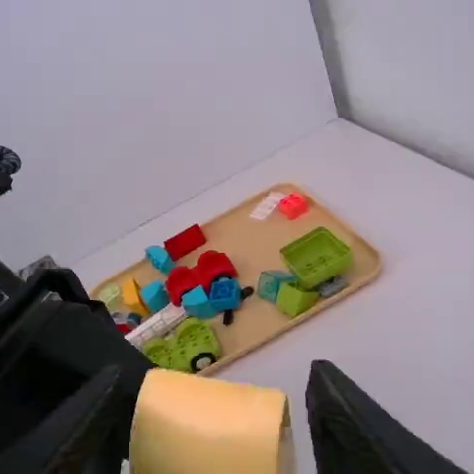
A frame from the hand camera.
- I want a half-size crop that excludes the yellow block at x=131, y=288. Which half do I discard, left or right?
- Left
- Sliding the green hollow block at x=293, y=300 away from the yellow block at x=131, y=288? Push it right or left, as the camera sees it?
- Right
